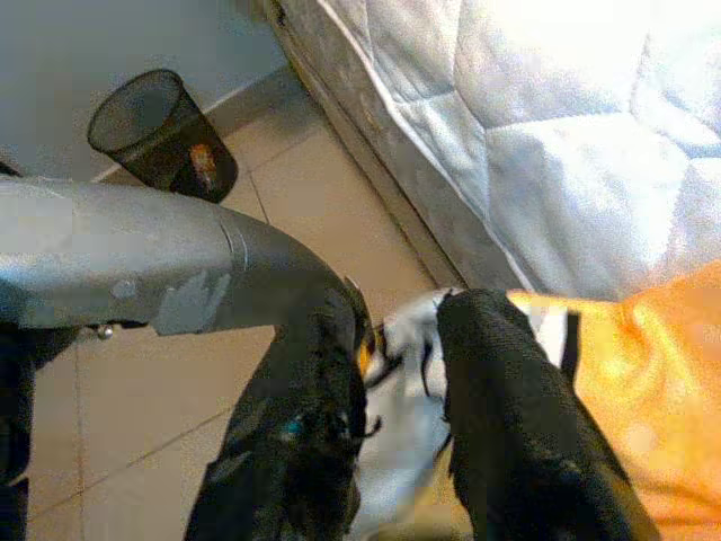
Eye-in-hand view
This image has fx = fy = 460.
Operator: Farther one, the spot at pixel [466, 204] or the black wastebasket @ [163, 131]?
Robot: the black wastebasket @ [163, 131]
